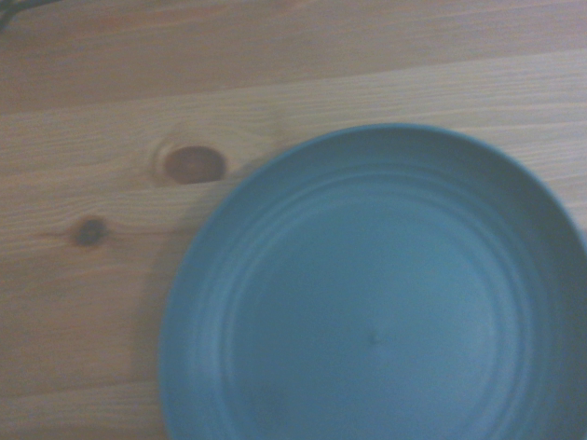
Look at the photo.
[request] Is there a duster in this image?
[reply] nope
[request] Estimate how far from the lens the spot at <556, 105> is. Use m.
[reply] 0.296
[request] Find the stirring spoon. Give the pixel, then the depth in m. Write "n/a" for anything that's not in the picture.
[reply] n/a
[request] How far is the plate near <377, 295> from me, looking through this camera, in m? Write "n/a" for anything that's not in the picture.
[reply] 0.270
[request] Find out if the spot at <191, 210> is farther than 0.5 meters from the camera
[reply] nope
